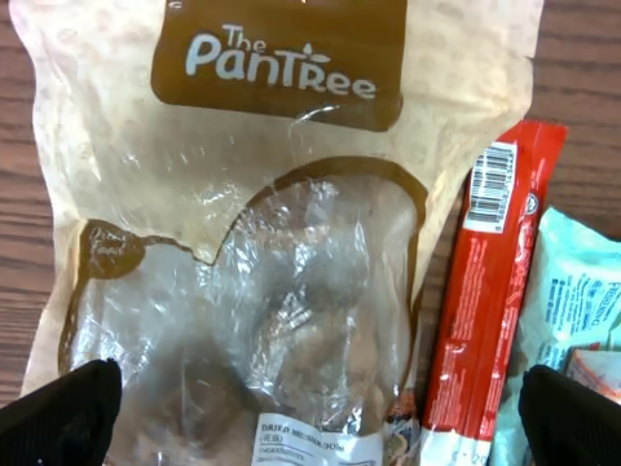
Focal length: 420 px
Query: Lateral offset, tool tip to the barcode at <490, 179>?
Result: right: 5.9cm
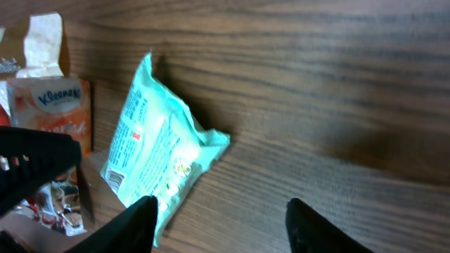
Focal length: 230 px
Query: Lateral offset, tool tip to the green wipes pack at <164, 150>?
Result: left: 3.5cm
